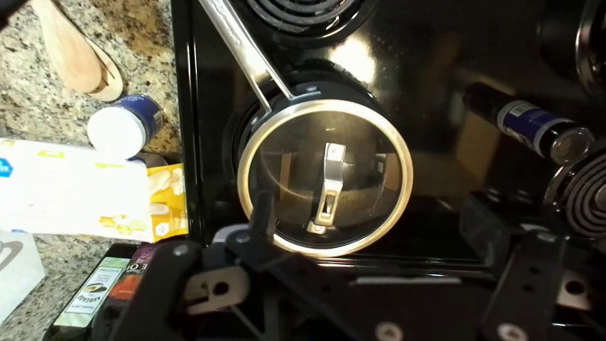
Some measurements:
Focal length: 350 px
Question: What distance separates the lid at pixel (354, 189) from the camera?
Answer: about 0.436 m

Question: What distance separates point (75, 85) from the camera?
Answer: about 0.466 m

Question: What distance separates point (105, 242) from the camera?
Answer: about 0.597 m

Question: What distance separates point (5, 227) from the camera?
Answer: about 0.524 m

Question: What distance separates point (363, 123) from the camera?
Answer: about 0.387 m

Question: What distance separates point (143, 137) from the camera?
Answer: about 0.438 m

